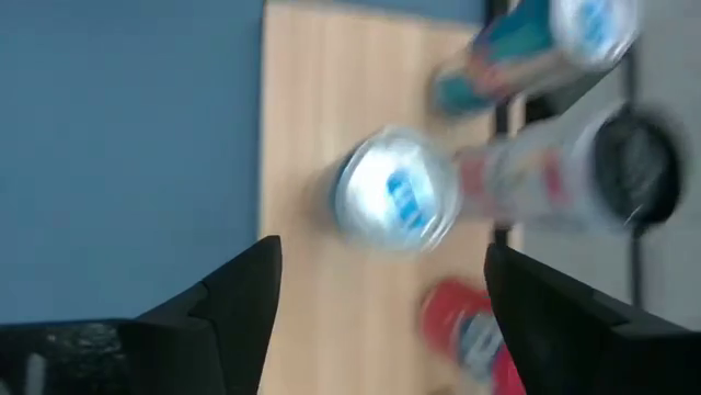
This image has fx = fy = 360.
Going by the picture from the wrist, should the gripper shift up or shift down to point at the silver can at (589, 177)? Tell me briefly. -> The gripper should go up.
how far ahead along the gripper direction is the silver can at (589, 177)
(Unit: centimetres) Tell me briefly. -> Roughly 4.8 centimeters ahead of the tips.
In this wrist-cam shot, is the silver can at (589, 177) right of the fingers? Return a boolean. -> true
